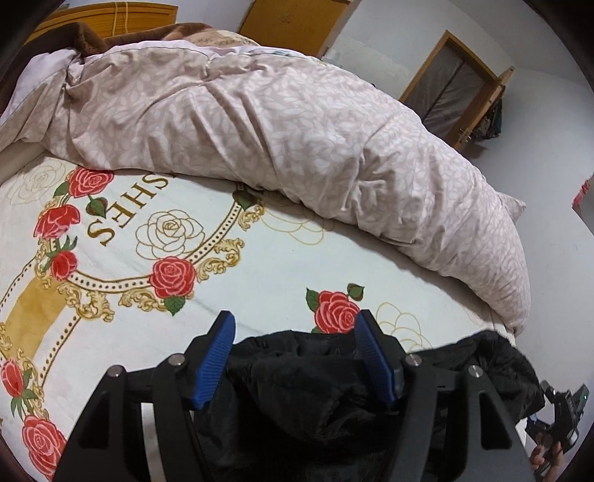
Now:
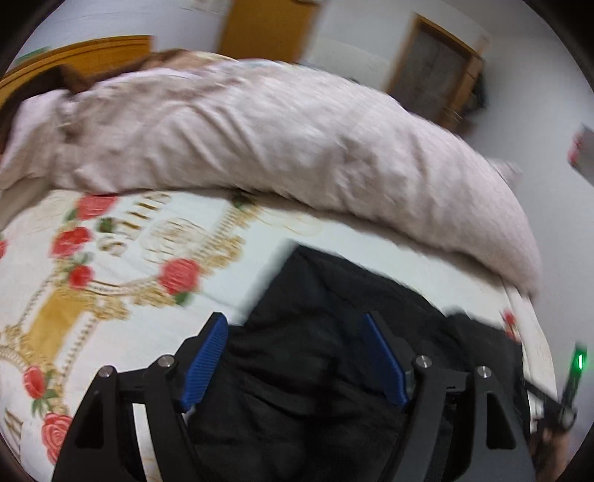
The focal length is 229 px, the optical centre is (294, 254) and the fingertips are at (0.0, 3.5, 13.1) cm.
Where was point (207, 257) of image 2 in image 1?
[202, 258]
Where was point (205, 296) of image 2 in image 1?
[197, 303]
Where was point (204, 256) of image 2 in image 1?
[199, 257]
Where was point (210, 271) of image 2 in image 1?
[204, 275]
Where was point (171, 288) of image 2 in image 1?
[160, 290]
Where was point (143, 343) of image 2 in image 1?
[127, 351]
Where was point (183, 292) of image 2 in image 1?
[173, 296]
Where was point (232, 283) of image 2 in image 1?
[227, 291]
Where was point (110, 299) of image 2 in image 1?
[95, 296]
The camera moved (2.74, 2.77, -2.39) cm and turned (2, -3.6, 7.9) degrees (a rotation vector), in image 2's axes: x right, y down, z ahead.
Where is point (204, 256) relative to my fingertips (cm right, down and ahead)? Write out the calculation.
Match in image 1: (199, 257)
Lens distortion: small
With the camera's turn undone = (199, 257) rotated by (-2, 3.6, -7.9) degrees = (217, 277)
Disparity in y = 277 − 256 = 21 px
Pixels from centre = 277 − 254 = 23 px
Depth = (focal length × move down − pixels from centre × move ahead) / disparity = (229 × 2.77 − 23 × (-2.39)) / 21 = (634.33 − (-54.97)) / 21 = 689.3 / 21 = 32.8 cm
Right of the camera ≈ -13.6 cm
Down from the camera ≈ 0.4 cm
Offset = (right, down, depth) − fingertips = (-13.6, 0.4, 32.8) − (0.0, 3.5, 13.1) = (-13.6, -3.1, 19.7) cm
Between the fingers? no
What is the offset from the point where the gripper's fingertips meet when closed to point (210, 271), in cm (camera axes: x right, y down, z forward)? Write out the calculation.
Match in image 1: (204, 275)
Lens distortion: small
With the camera's turn undone = (204, 275) rotated by (-2, 3.6, -7.9) degrees = (224, 294)
Disparity in y = 294 − 271 = 23 px
Pixels from centre = 294 − 254 = 40 px
Depth = (focal length × move down − pixels from centre × move ahead) / disparity = (229 × 2.77 − 40 × (-2.39)) / 23 = (634.33 − (-95.6)) / 23 = 729.93 / 23 = 31.7 cm
Right of the camera ≈ -12.2 cm
Down from the camera ≈ 2.6 cm
Offset = (right, down, depth) − fingertips = (-12.2, 2.6, 31.7) − (0.0, 3.5, 13.1) = (-12.2, -0.9, 18.6) cm
Between the fingers? no
